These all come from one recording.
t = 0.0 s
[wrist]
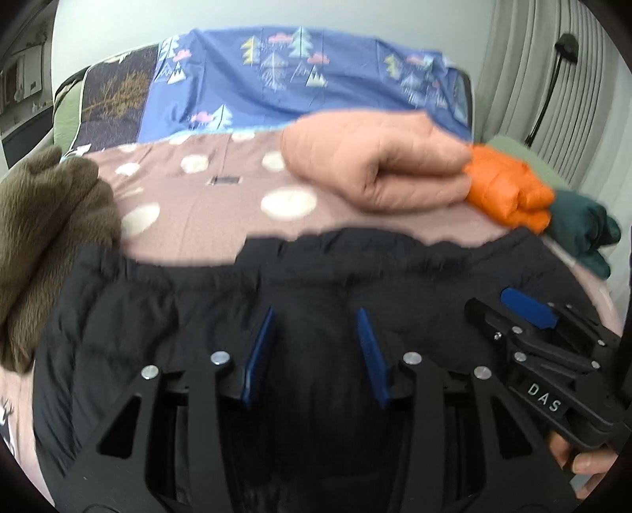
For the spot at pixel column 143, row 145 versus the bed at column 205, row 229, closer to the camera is the bed at column 205, row 229.
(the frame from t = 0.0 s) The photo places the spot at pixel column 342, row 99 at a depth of 0.84 m.
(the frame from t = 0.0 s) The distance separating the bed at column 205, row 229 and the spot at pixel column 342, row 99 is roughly 0.87 m.
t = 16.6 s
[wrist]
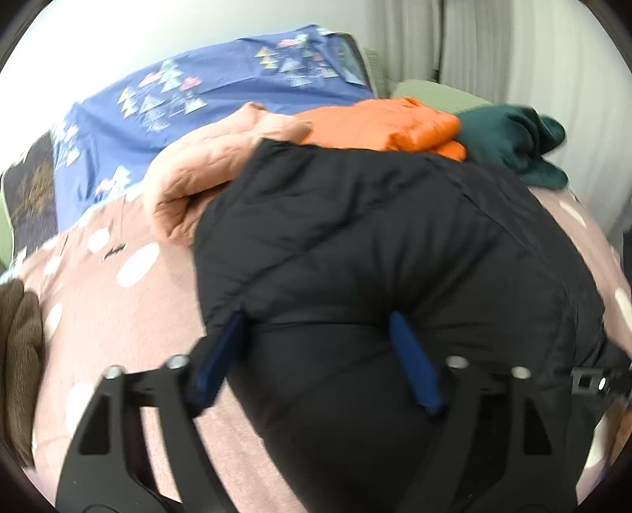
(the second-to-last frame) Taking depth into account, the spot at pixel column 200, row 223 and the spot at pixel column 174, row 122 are 0.73 m apart.
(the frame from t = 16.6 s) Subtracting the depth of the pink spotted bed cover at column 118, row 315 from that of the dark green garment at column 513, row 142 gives 0.07 m.
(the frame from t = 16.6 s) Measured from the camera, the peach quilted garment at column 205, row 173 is 0.20 m away.
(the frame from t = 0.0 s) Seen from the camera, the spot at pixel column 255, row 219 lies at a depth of 0.26 m.
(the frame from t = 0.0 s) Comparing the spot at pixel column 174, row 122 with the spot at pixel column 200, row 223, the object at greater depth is the spot at pixel column 174, row 122.
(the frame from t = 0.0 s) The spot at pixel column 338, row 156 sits 0.26 m from the camera.
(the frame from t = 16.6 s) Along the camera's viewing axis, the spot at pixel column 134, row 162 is 0.68 m out.
